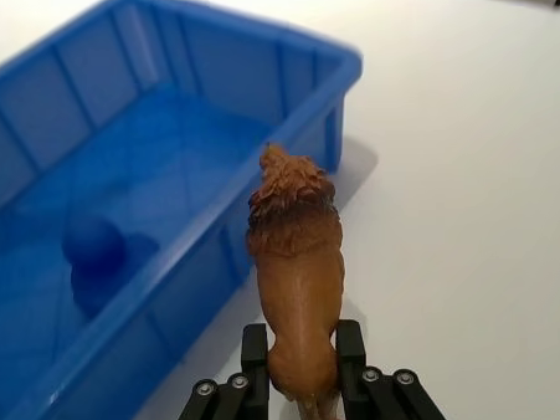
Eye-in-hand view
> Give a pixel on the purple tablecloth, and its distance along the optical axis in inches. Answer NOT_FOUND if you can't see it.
NOT_FOUND
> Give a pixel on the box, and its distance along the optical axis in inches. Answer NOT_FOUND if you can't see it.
(241, 21), 11.3 inches
